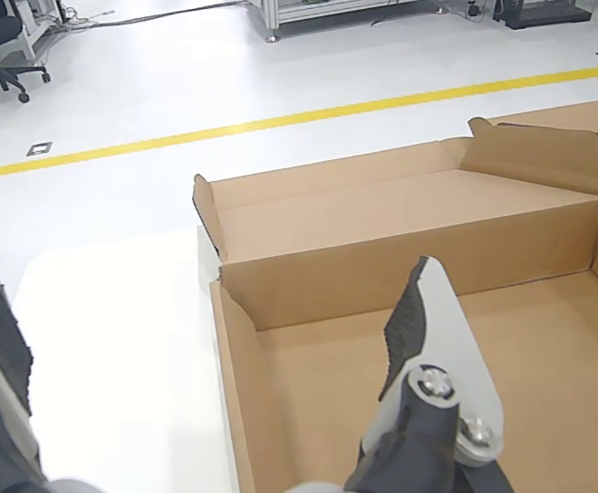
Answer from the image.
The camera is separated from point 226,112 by 2304mm.
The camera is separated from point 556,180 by 440mm.
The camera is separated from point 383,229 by 378mm.
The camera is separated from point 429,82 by 2442mm.
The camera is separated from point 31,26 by 3077mm.
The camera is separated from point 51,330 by 370mm.
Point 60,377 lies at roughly 336mm from the camera.
